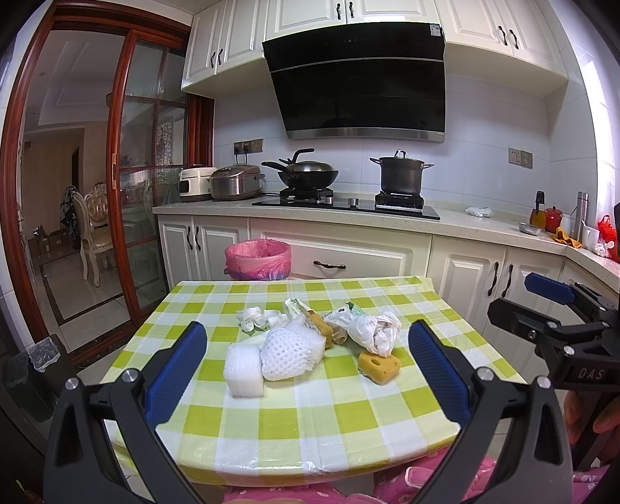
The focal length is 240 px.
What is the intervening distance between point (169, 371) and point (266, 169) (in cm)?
164.1

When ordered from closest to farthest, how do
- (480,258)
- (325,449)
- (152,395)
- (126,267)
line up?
(152,395) < (325,449) < (480,258) < (126,267)

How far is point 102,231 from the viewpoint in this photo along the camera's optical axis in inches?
74.85

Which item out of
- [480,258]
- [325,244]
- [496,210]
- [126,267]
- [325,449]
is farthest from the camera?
[126,267]

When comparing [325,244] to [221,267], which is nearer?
[325,244]

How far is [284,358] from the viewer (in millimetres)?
347

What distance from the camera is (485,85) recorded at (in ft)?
2.882

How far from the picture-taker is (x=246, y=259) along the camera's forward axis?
2.516ft

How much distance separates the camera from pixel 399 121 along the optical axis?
1055 mm

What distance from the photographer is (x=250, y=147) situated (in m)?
1.579

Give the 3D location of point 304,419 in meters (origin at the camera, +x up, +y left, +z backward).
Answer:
(-0.241, 0.008, -0.294)

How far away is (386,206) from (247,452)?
0.952m

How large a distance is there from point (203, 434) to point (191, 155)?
1871mm

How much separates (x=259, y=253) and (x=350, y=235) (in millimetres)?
373

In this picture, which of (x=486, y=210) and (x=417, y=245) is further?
(x=486, y=210)

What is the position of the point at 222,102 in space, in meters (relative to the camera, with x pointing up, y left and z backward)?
(1.176, 0.685, -1.574)

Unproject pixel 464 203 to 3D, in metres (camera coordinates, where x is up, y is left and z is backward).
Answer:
(0.271, -0.858, -1.149)

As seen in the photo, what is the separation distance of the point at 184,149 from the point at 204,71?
2.147 feet

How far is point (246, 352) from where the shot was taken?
34.9cm

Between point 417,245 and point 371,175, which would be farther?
point 371,175

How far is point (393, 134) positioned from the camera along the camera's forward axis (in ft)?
3.752

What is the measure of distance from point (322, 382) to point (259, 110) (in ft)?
5.502

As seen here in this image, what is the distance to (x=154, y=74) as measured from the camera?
1124 millimetres
